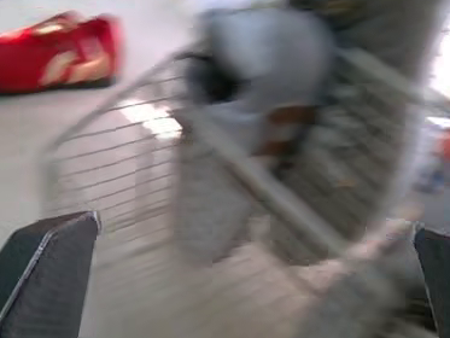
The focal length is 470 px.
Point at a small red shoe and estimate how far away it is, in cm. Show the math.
Pixel: (44, 51)
Edges: (37, 23), (44, 89)
Apparent size = √((44 − 37)² + (89 − 23)²) = 66 px
Real size ≈ 6.2 cm
Distance = focal length × real size / apparent size = 470 × 6.2 / 66 = 44.2 cm
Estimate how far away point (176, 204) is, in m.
0.291
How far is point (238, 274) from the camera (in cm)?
34.9
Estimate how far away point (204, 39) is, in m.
0.222
